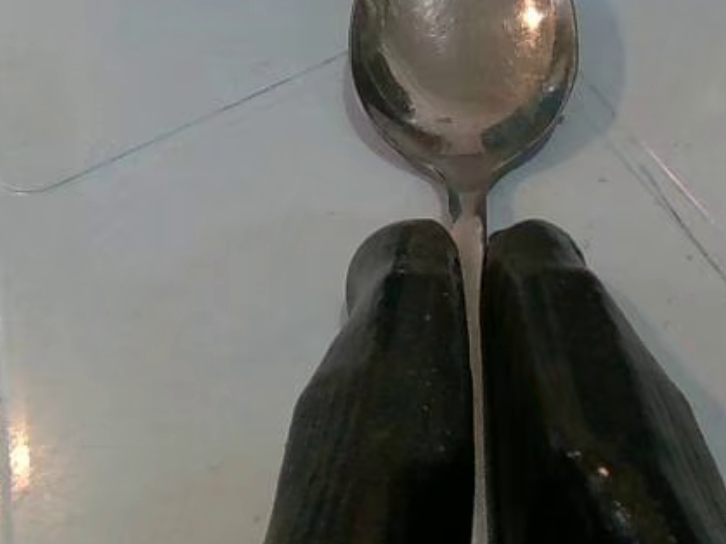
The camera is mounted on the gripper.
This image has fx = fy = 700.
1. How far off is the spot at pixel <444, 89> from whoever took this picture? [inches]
4.9 inches
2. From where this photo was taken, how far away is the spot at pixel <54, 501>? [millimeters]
100 millimeters
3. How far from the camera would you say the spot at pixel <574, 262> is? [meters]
0.087 meters
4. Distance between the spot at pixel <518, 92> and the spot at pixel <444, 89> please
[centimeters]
1.3 centimeters
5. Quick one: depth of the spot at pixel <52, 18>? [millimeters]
155 millimeters
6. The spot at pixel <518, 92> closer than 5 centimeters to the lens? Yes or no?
no
